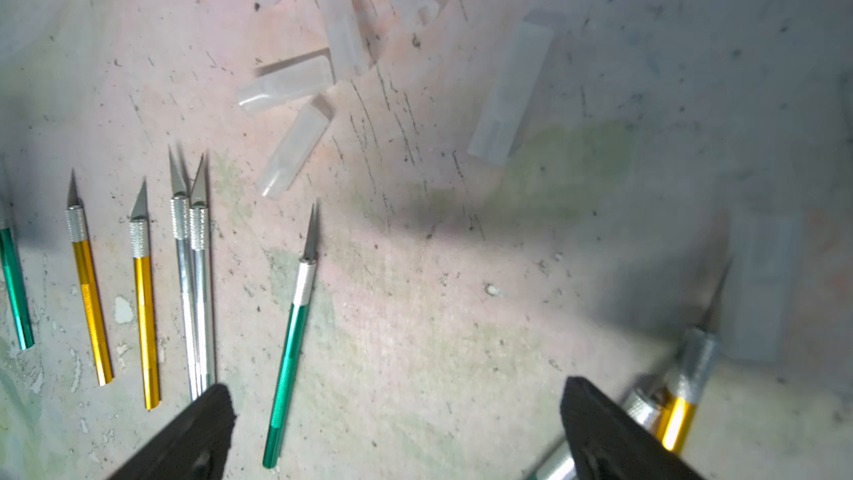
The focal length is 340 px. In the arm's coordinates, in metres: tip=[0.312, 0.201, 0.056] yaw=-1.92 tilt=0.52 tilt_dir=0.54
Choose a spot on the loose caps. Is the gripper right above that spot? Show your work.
Loose caps: at (290, 84)
Going straight down, the gripper lands at: (439, 317)
Offset right in the picture ≈ -0.068 m
Offset up in the picture ≈ 0.088 m
Picture right, in the arm's axes = (cos(yaw), sin(yaw)) = (cos(-1.92), sin(-1.92)) = (-0.342, -0.940)
Picture up, in the arm's axes = (-sin(yaw), cos(yaw)) = (0.940, -0.342)
Move = offset right · picture right + offset up · picture up = -0.068 · (-0.342, -0.940) + 0.088 · (0.940, -0.342) = (0.106, 0.034) m
Target = tip + move = (0.312, 0.201) + (0.106, 0.034) = (0.418, 0.235) m
Length of the move = √(0.106² + 0.034²) = 0.111 m
Lined up (within 0.02 m)? 0.111 ≥ 0.02, so no
